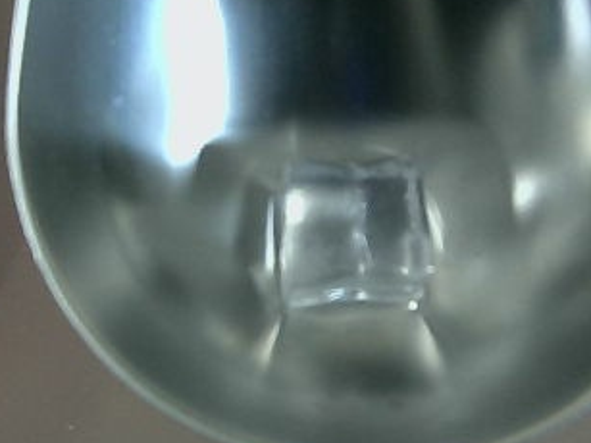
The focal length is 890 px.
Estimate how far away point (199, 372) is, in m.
0.133
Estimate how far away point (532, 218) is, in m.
0.148
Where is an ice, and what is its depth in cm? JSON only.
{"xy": [351, 232], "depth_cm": 14.1}
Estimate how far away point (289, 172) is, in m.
0.150
